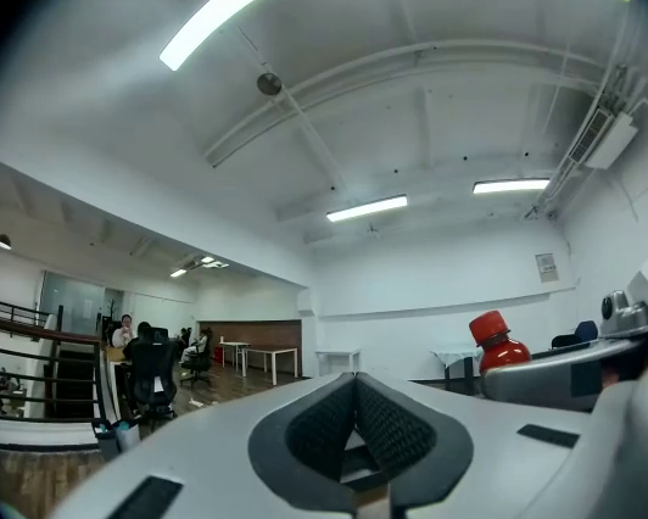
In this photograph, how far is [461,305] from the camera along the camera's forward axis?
10.029 feet

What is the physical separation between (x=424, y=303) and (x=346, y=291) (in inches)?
70.43

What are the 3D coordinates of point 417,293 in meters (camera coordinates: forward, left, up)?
(3.514, -1.956, -0.688)

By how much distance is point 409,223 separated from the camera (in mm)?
3673

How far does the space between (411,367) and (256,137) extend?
4.908m

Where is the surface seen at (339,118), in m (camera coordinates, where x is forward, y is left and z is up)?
(2.203, -0.146, 1.902)

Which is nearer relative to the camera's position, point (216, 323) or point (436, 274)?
point (436, 274)

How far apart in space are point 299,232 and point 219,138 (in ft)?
8.707

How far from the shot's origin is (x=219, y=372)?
4408 millimetres

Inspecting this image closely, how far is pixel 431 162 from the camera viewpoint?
8.184 feet

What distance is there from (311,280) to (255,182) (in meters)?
2.568

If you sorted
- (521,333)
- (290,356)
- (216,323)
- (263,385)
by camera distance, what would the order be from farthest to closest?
1. (216,323)
2. (290,356)
3. (263,385)
4. (521,333)

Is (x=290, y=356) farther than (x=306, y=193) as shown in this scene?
Yes

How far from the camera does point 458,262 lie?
3.271m

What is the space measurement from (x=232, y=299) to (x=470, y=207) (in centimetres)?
756.2

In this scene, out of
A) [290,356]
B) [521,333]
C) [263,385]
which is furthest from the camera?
[290,356]

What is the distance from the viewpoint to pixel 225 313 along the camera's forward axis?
20.675 feet

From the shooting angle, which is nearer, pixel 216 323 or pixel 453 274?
pixel 453 274

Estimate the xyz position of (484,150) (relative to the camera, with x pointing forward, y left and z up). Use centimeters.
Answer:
(211.4, -247.3, 187.1)

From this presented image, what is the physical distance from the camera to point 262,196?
3.701m

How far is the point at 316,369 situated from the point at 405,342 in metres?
2.222

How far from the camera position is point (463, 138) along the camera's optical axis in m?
2.057

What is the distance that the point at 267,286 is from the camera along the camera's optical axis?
5.657 meters
